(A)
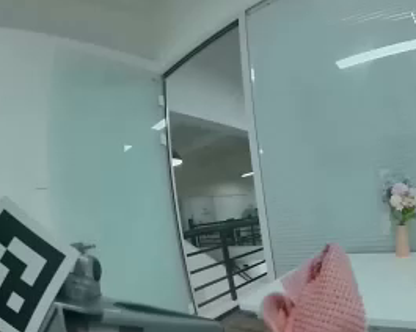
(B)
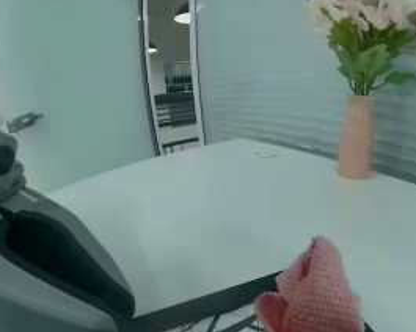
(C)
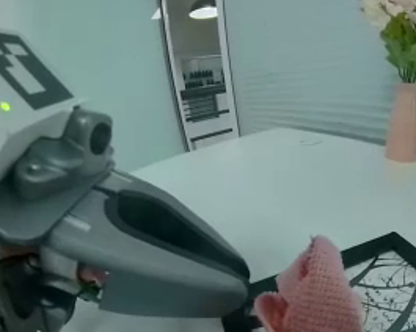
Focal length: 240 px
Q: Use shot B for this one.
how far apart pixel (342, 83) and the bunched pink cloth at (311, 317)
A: Approx. 0.45 metres
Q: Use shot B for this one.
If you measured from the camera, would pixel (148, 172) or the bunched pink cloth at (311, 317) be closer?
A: The bunched pink cloth at (311, 317)
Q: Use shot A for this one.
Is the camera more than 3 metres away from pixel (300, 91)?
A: No
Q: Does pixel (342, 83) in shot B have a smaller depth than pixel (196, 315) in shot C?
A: No
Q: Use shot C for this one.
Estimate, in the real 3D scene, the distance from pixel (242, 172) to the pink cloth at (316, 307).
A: Approx. 0.32 metres
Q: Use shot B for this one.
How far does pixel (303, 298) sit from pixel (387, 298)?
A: Approx. 0.09 metres
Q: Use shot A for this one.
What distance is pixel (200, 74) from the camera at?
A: Approx. 2.02 metres
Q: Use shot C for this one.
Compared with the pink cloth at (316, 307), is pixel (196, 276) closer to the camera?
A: No
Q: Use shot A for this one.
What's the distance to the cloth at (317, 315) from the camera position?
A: Approx. 0.08 metres
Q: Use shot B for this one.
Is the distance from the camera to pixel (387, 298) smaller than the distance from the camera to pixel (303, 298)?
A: No
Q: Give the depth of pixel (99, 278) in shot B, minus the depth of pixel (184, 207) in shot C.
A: -0.04 metres
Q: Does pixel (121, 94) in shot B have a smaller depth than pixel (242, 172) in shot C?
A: No
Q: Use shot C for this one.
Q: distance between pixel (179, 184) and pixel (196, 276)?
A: Approx. 0.31 metres
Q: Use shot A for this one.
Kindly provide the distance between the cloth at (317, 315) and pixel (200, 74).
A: Approx. 2.10 metres
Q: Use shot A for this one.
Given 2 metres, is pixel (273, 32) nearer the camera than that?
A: Yes
